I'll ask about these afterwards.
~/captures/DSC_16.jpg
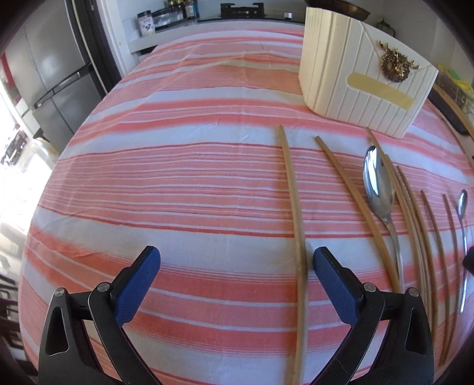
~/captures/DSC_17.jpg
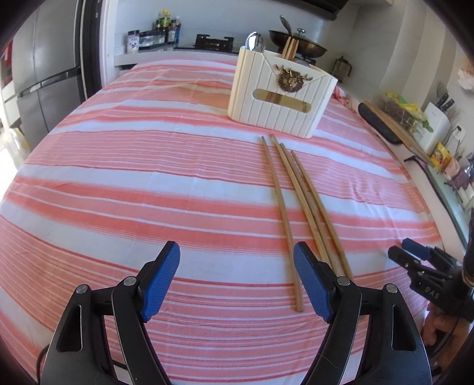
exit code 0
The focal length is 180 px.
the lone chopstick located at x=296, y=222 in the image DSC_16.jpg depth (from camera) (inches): 5
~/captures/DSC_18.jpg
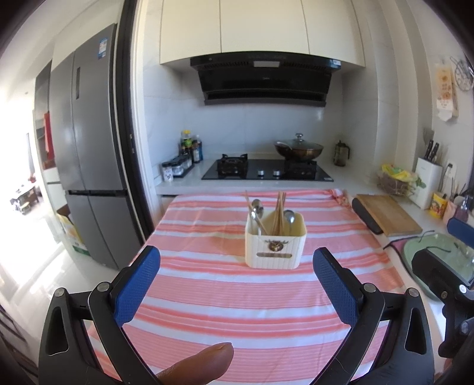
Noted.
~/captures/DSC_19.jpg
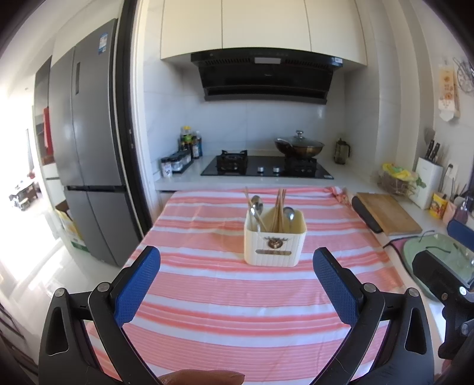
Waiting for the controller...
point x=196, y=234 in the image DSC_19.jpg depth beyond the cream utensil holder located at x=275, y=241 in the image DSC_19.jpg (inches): 7
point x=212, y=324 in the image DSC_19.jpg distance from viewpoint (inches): 13
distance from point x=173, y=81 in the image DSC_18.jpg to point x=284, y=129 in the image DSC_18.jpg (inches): 35
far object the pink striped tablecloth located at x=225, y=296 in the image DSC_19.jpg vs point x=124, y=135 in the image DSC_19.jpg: point x=124, y=135 in the image DSC_19.jpg
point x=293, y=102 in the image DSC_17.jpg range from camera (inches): 10
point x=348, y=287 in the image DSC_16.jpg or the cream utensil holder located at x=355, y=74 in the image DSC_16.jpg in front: point x=348, y=287 in the image DSC_16.jpg
